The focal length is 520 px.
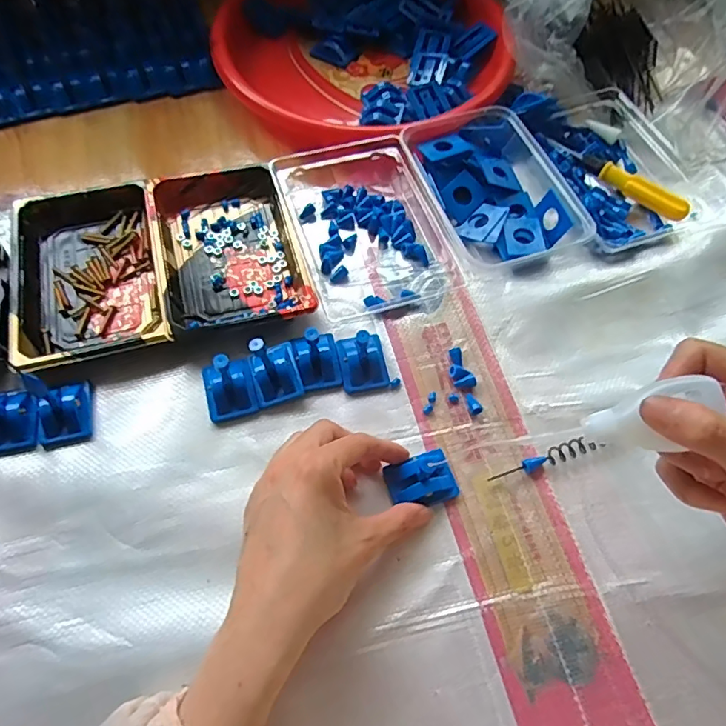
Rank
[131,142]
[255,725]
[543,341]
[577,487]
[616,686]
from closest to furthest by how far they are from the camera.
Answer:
[255,725], [616,686], [577,487], [543,341], [131,142]

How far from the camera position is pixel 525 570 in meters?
0.33

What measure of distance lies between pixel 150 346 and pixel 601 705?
366mm

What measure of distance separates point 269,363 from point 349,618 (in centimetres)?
17.3

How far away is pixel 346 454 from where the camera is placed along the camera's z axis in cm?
30.7

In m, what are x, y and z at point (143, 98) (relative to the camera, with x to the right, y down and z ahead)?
(-0.224, -0.270, 0.529)

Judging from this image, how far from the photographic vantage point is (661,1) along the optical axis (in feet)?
1.76

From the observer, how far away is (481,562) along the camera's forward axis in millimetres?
330

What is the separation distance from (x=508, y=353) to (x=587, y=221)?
5.26 inches

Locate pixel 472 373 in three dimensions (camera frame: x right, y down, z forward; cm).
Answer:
(8.2, 0.8, 39.2)

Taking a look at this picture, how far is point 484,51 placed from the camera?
1.806 ft

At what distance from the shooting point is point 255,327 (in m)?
0.39

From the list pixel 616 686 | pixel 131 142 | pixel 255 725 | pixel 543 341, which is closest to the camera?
pixel 255 725

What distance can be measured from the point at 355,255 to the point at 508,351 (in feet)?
0.49

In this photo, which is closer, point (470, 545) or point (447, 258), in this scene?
point (470, 545)

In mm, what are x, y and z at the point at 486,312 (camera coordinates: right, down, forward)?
(100, -40, 419)

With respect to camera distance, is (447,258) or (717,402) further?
(447,258)

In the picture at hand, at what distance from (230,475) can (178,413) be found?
6.1cm

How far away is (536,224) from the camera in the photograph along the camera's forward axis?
44.3 centimetres

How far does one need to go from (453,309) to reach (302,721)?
294mm

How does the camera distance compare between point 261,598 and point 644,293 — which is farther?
point 644,293

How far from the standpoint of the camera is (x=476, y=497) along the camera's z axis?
349mm

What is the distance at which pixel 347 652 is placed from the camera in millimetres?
303
